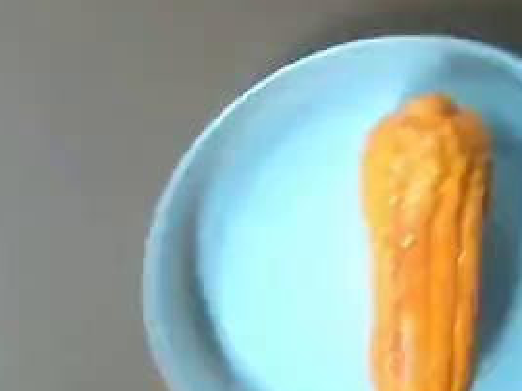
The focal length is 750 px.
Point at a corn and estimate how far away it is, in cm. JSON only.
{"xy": [424, 262], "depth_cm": 24.6}
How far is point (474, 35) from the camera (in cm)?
26.9
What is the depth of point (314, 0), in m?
0.262
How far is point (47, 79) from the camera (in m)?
0.264
